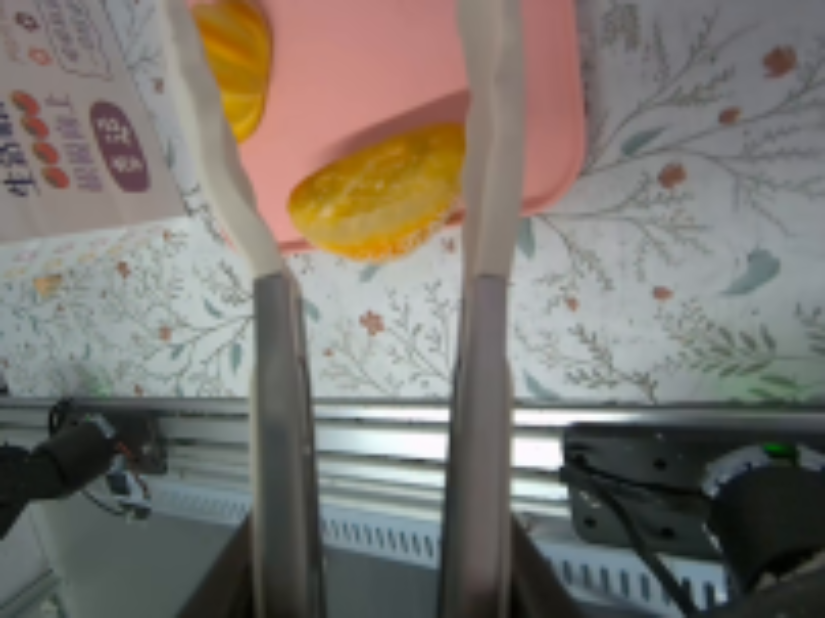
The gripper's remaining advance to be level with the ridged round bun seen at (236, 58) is 24 cm.
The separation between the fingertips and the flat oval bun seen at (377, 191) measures 15 cm.
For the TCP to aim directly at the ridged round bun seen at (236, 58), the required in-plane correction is 9 cm left and 9 cm up.
